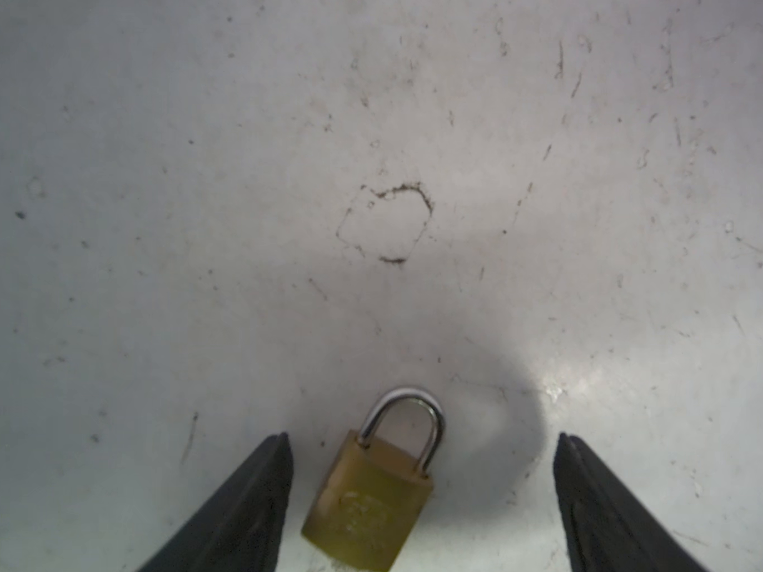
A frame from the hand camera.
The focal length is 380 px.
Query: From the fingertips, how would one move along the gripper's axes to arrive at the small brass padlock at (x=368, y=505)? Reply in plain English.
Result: 1.4 centimeters to the left, 0.5 centimeters down and 0.6 centimeters back to reach the small brass padlock at (x=368, y=505).
